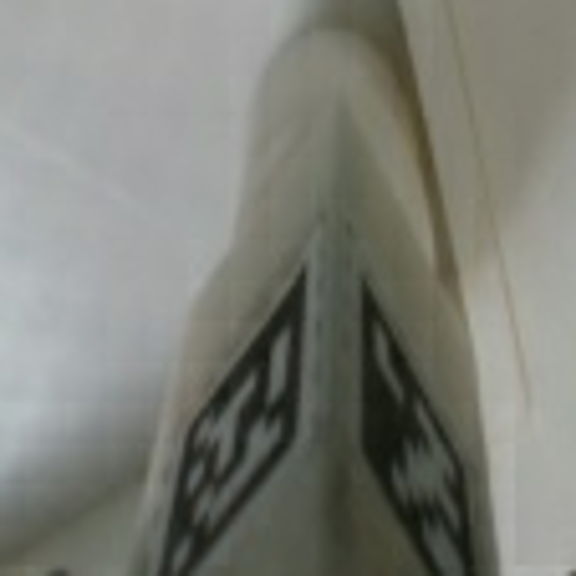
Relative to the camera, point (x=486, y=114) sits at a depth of 11.9cm.
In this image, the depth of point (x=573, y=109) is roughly 11.8cm.
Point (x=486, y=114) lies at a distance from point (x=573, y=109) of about 1.3cm.
